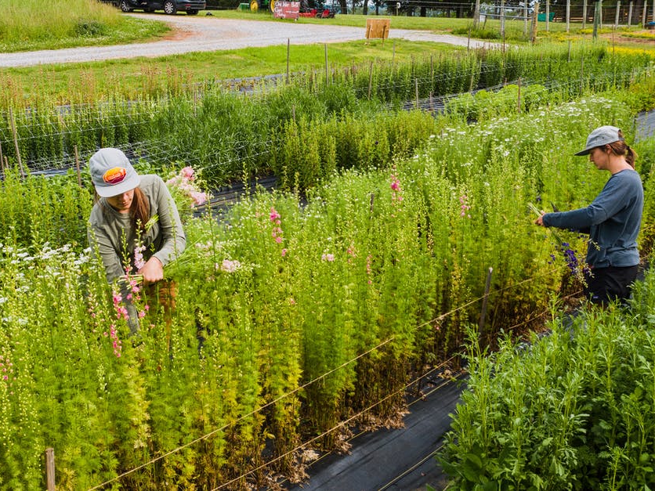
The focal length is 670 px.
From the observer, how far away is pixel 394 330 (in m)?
4.14

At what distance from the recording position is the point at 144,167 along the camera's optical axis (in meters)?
8.06

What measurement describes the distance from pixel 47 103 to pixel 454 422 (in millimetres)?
9350

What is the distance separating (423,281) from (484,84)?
14319 millimetres

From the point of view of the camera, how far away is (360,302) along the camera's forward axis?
159 inches

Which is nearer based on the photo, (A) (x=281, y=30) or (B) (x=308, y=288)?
(B) (x=308, y=288)

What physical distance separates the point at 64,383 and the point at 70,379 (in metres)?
0.07

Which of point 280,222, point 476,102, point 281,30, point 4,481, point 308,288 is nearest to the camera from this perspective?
point 4,481

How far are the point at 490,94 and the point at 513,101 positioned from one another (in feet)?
4.82

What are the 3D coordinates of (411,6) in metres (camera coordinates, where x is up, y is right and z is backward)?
(16.35, 5.71, -46.19)

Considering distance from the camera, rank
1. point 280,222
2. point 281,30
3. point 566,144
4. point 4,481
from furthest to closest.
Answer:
point 281,30 > point 566,144 > point 280,222 > point 4,481

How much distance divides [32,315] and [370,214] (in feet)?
9.86

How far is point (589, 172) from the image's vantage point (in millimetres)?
6418

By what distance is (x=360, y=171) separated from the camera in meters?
8.95

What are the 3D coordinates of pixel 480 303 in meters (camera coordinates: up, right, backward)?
(-0.43, 1.13, -5.07)

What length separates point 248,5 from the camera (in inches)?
1483

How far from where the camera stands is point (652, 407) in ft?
9.42

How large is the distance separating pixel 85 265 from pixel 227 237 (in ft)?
3.67

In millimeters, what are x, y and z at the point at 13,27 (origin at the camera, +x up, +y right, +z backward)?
(7352, -10532, -21593)

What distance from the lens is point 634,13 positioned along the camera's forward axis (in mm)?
44753

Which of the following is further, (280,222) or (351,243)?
(280,222)

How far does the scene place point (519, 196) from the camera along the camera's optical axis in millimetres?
5276

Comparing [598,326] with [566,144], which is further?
[566,144]
